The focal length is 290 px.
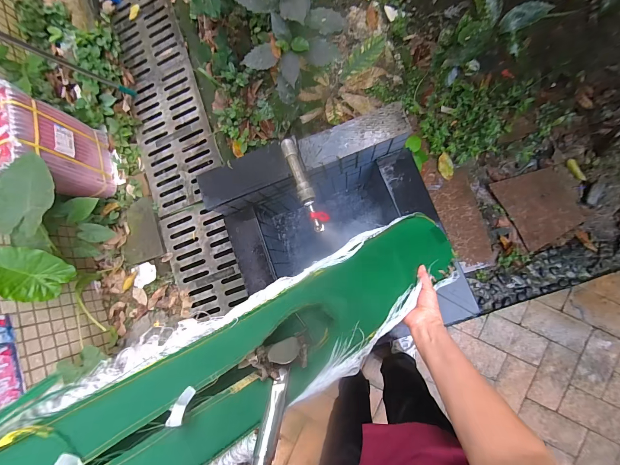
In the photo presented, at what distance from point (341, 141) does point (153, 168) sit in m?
0.979

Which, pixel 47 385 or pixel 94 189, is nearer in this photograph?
pixel 47 385

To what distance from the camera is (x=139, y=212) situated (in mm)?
1334

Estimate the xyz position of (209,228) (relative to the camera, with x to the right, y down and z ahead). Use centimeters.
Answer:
(-45.0, -1.8, 130.2)

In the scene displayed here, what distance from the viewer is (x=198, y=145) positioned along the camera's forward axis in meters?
1.320

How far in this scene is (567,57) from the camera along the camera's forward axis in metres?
1.095

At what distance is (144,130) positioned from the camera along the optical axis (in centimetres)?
137.7

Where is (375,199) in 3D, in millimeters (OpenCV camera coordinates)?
(256, -128, 1139)

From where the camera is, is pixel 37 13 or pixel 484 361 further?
pixel 37 13

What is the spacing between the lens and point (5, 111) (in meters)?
1.001

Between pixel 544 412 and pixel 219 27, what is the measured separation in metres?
2.007

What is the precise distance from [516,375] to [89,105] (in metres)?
2.159

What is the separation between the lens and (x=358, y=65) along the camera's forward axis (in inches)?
33.29

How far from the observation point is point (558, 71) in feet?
3.684

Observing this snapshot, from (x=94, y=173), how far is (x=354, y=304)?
52.66 inches

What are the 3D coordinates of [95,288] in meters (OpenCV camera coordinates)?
(-0.950, 0.248, 1.286)

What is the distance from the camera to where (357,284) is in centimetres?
53.0

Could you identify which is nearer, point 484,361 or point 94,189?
point 484,361

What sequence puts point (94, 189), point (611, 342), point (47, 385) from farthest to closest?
point (94, 189) → point (611, 342) → point (47, 385)

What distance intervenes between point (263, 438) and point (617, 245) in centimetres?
142.4

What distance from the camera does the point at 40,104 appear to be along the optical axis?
3.691ft

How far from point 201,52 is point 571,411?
2.009 m

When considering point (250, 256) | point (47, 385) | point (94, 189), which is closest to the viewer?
point (47, 385)
